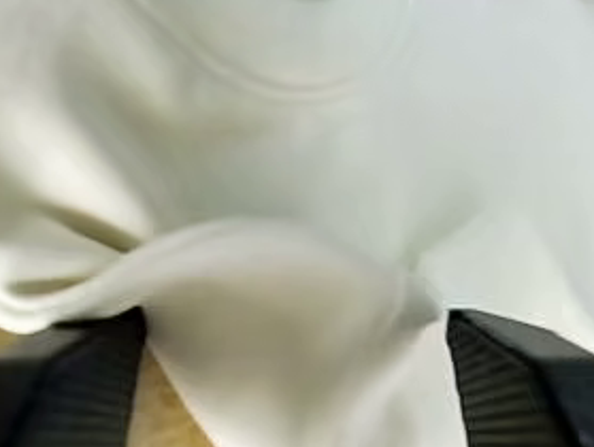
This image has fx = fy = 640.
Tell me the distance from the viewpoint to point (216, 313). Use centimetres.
Roughly 9.7 cm.
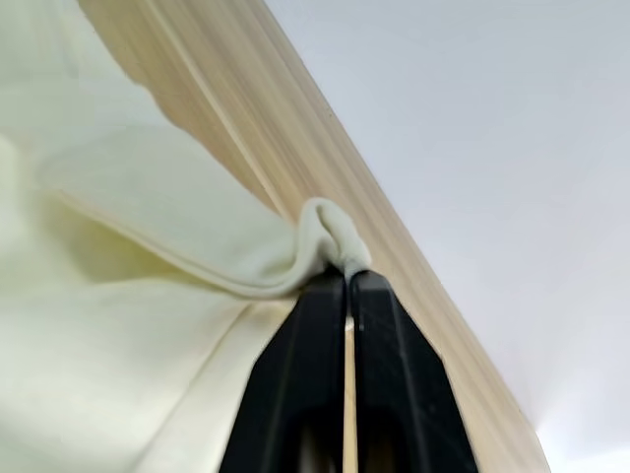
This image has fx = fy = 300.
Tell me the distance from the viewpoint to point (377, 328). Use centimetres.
Roughly 6.3 cm.
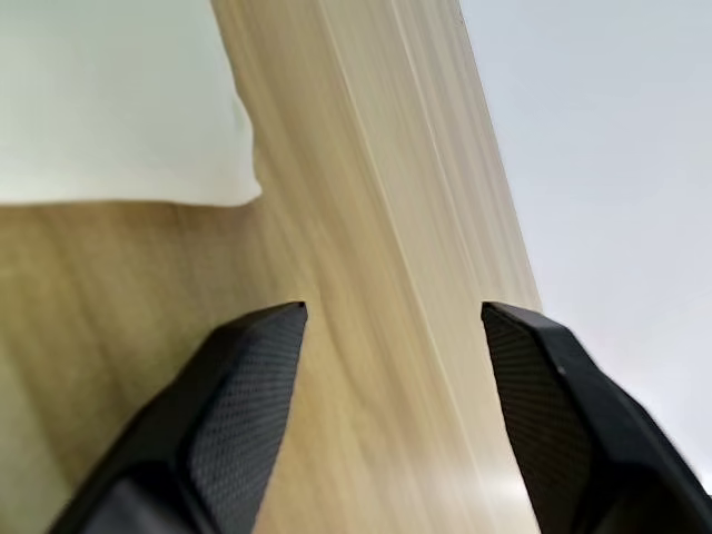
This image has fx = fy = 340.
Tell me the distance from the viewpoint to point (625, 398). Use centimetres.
Roughly 6.0 cm.
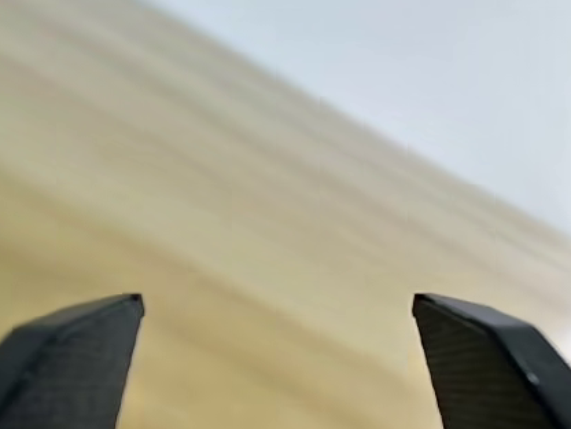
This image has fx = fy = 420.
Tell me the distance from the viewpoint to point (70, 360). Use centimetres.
Roughly 6.3 cm.
